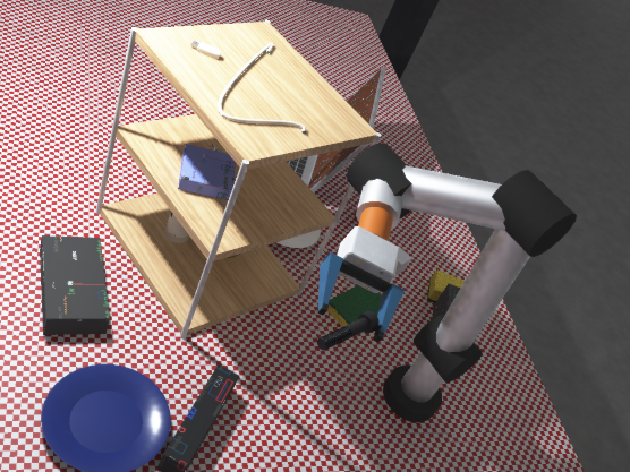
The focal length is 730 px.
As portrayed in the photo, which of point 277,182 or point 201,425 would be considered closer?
point 201,425

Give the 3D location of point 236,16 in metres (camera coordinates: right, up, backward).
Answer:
(-0.223, 0.622, -2.085)

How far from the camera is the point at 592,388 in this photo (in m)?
2.62

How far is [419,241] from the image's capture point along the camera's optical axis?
164.5cm

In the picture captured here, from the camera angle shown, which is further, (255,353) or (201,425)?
(255,353)

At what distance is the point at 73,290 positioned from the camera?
118.0 cm

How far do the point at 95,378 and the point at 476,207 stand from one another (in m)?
0.62

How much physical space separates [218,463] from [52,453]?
0.24 metres

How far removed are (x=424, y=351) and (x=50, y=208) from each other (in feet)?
2.35

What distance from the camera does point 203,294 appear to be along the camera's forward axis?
1.30 meters

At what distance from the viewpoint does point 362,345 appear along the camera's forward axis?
136.4 cm

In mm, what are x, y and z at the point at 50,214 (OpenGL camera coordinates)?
(-478, 39, -1332)

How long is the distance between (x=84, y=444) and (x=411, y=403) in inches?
21.28

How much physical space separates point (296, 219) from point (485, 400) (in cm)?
50.7

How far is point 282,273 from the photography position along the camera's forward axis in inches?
55.28

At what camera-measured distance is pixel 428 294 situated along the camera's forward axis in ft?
4.99

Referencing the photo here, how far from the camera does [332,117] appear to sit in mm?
1139

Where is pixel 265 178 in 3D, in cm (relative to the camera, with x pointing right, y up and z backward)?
(-8.6, 10.1, -128.4)

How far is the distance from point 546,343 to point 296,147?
6.398 feet

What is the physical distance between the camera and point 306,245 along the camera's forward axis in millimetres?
1487
